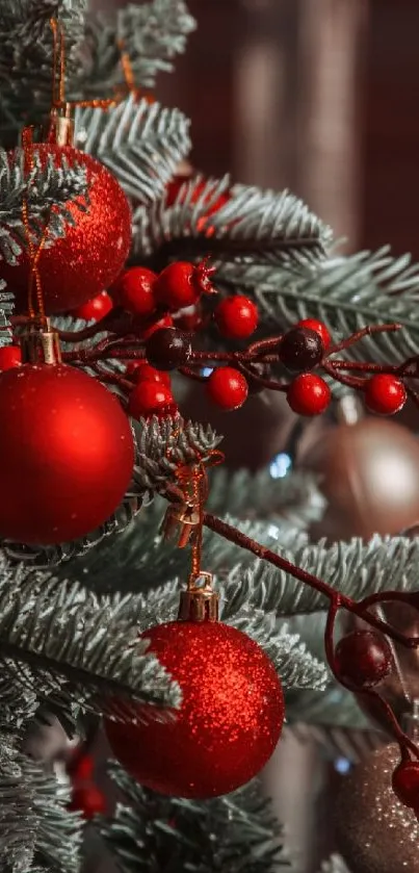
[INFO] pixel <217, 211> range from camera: 69.4 cm.
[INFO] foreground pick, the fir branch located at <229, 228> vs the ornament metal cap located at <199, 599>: The ornament metal cap.
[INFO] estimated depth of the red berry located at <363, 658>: 51.6 cm.
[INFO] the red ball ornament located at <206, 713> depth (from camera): 50.7 cm.
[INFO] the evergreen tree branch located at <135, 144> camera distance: 67.6 cm.
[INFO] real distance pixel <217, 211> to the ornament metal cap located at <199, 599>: 21.8 cm.
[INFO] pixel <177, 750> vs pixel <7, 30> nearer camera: Pixel <177, 750>.
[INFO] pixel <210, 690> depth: 50.9 cm.
